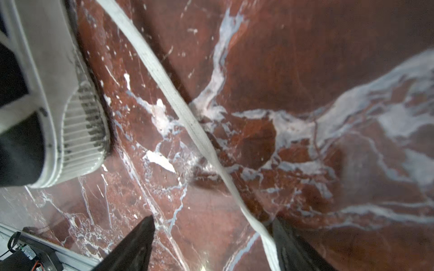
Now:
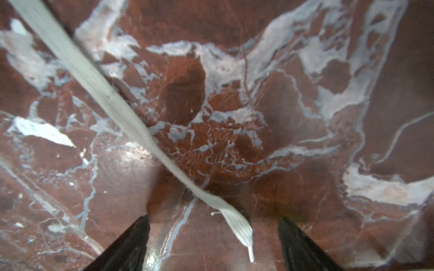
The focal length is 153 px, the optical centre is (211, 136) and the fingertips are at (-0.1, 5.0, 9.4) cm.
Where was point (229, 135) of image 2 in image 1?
[296, 183]
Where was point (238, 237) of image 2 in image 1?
out of view
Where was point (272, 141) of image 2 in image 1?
[345, 196]
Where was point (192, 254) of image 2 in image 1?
out of view
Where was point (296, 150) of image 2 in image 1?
[377, 211]
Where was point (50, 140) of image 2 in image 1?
[162, 166]
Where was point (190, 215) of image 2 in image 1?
[252, 246]
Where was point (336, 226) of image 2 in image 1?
out of view
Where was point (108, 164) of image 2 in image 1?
[194, 188]
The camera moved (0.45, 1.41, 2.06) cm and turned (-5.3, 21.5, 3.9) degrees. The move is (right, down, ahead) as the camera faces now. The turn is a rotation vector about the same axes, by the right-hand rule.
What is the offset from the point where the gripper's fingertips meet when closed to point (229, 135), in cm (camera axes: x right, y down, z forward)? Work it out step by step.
Match in image 1: (296, 183)
Lens distortion: small, but non-square pixels can throw off triangulation
Depth ≈ 7.7 cm
Right of the camera = (x − centre x) × depth ÷ focal length = (229 − 211) × 7.7 ÷ 153 = 0.9 cm
Down from the camera = (y − centre y) × depth ÷ focal length = (135 − 136) × 7.7 ÷ 153 = -0.1 cm
Offset = (right, down, depth) − fingertips = (0.9, -0.1, 7.7) − (-0.1, 5.0, 9.4) = (1.0, -5.1, -1.7) cm
Is that point where the fingertips would close? no
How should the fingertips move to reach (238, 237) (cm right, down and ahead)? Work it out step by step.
Match in image 1: out of view, so can't triangulate
Depth ≈ 10.5 cm
Right of the camera ≈ 1.9 cm
Down from the camera ≈ 6.5 cm
Offset = (right, down, depth) − fingertips = (1.9, 6.5, 10.5) − (-0.1, 5.0, 9.4) = (2.0, 1.5, 1.1) cm
Is that point where the fingertips would close? maybe
